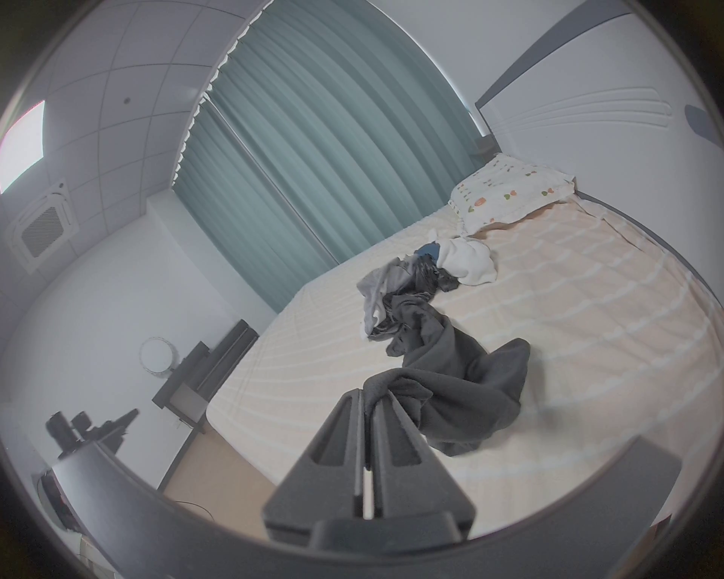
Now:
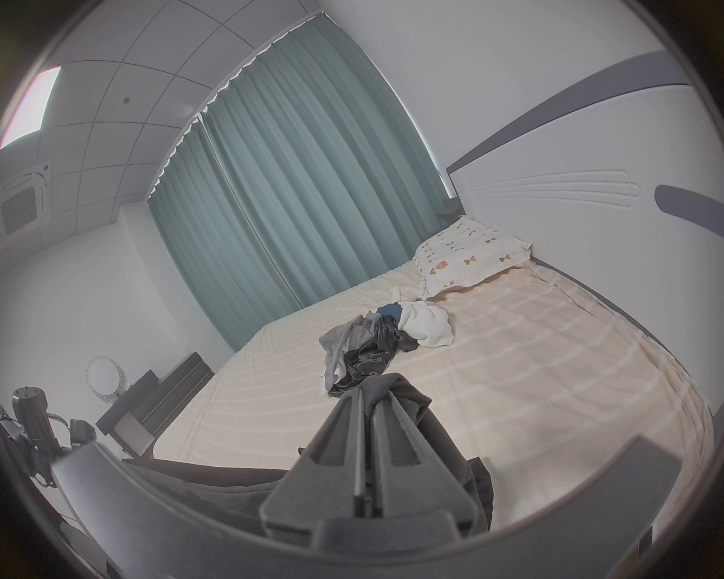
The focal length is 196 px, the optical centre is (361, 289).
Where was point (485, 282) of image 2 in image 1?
[528, 217]
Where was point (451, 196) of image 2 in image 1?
[484, 134]
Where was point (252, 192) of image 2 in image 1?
[274, 157]
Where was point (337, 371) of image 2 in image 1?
[376, 313]
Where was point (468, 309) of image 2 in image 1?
[511, 245]
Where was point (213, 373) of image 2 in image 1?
[258, 335]
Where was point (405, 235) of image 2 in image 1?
[439, 181]
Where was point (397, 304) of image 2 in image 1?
[435, 243]
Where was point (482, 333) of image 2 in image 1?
[527, 268]
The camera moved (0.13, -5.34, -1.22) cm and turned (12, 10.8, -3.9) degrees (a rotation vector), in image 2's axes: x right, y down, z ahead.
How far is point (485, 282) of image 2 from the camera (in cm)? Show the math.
In image 1: (528, 217)
Lens distortion: too large to triangulate
Estimated depth: about 63.3 cm
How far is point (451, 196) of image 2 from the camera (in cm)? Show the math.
In image 1: (484, 134)
Lens distortion: too large to triangulate
Estimated depth: about 133.3 cm
